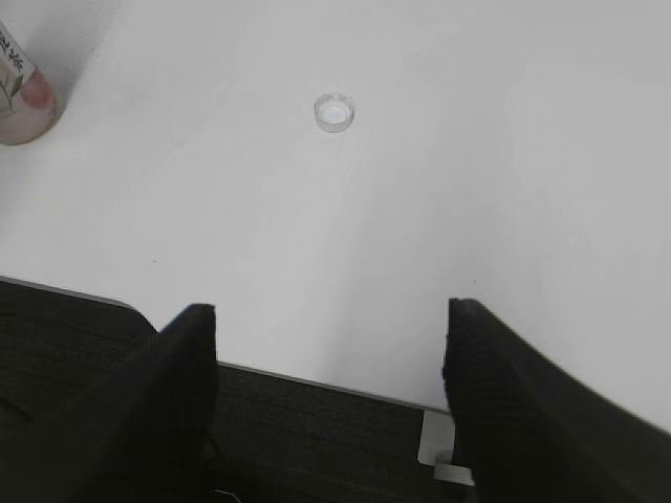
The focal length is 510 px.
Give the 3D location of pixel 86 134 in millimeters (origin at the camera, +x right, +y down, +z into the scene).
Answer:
(-198, -77, 407)

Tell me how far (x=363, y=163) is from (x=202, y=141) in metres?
0.127

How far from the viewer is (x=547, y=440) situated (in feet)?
0.230

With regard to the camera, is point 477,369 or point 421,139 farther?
point 421,139

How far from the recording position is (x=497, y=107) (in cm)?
41.5

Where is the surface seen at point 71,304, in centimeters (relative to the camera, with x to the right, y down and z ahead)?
(-61.6, 16.7, 120.1)

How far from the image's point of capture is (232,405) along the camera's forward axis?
3.628 ft

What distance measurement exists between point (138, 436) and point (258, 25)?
43.6 centimetres

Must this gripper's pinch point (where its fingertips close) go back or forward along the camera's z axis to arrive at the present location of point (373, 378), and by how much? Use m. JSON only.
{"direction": "forward", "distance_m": 0.205}

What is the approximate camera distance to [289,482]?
1.043 metres

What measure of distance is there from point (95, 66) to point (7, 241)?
16.3 cm

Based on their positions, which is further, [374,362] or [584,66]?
[584,66]

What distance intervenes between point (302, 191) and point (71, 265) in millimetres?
170

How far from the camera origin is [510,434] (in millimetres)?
85

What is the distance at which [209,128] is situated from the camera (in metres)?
0.409

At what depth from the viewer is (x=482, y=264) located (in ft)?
1.176

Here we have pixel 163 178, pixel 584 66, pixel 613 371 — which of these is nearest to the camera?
pixel 613 371

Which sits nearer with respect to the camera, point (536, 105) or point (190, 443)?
point (190, 443)

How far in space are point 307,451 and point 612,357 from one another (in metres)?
0.856

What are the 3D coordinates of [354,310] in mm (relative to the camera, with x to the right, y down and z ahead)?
(11, 53, 345)

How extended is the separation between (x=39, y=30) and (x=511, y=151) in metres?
0.414

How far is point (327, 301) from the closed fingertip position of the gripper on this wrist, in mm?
228

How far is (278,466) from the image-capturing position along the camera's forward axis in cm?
105.5

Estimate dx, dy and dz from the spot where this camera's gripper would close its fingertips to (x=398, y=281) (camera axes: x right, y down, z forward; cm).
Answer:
(4.3, 0.8, 23.2)

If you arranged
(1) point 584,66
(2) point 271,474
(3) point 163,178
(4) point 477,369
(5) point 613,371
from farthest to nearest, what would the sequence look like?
(2) point 271,474, (1) point 584,66, (3) point 163,178, (5) point 613,371, (4) point 477,369

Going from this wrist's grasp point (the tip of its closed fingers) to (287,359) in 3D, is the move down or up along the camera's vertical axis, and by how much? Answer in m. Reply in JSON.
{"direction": "down", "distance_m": 0.057}

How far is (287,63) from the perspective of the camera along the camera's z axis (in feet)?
1.433
